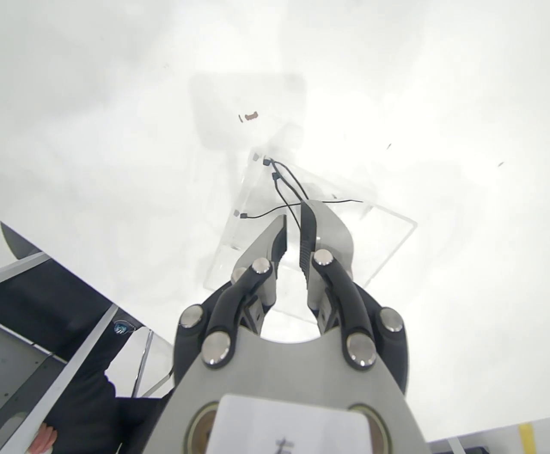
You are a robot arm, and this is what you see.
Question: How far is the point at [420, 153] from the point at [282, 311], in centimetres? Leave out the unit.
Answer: 18.1

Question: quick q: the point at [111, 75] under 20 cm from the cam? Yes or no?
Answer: Yes.

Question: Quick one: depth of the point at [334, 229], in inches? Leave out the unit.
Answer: 4.0

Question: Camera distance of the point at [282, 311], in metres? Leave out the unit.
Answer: 0.192

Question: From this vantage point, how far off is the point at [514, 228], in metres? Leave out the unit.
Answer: 0.150

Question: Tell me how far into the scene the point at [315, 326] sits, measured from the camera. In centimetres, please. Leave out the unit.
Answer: 20.1

